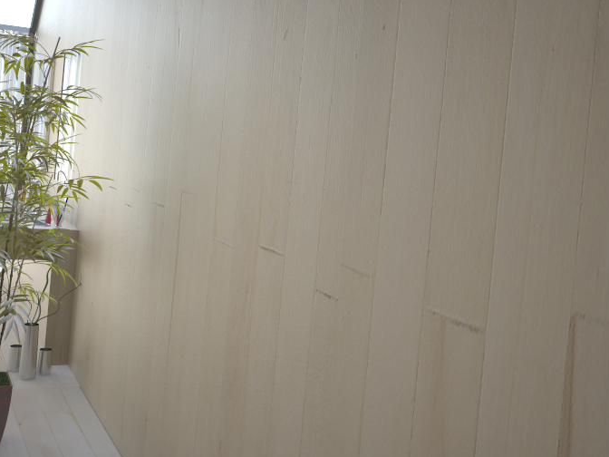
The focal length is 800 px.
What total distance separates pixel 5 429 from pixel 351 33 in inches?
105

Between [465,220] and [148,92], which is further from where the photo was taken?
[148,92]

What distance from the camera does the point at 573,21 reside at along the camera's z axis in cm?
121

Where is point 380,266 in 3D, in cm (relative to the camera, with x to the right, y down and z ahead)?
(16, 8, 169)

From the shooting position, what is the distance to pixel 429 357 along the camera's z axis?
60.2 inches

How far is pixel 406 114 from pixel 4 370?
3.53 m

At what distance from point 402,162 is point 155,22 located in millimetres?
2042

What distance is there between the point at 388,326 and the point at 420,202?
0.89 feet

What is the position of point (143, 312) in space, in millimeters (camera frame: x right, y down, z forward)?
(-652, 337, 3280)

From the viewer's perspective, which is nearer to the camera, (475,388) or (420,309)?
(475,388)

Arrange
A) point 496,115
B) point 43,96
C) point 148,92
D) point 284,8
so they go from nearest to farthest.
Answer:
point 496,115 → point 284,8 → point 43,96 → point 148,92

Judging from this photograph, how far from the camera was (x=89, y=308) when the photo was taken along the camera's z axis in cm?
421

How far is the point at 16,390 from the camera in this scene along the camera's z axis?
415cm

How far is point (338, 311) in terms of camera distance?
1.84 metres

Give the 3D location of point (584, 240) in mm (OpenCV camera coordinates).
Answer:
(410, 17, 1192)

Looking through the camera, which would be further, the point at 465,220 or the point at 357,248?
the point at 357,248

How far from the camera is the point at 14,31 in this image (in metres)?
6.65

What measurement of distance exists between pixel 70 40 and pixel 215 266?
3211 millimetres

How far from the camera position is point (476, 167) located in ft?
4.64

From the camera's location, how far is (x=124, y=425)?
11.4 ft

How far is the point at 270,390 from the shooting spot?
2.16m

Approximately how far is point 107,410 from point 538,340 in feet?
9.35

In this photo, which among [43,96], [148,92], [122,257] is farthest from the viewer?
[122,257]
